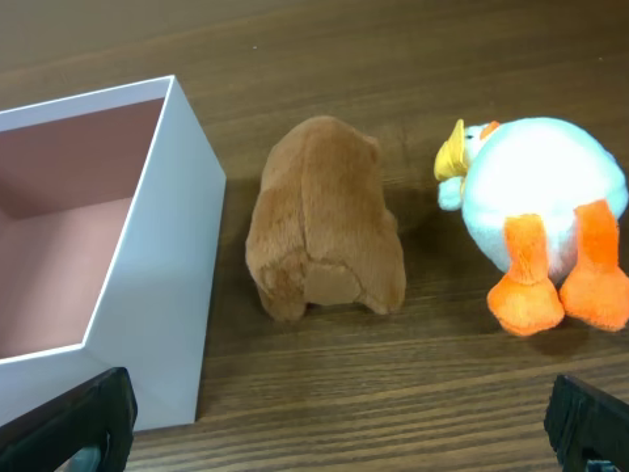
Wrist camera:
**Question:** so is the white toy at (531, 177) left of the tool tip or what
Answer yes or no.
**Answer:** No

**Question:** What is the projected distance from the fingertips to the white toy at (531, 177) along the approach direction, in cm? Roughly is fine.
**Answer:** 10

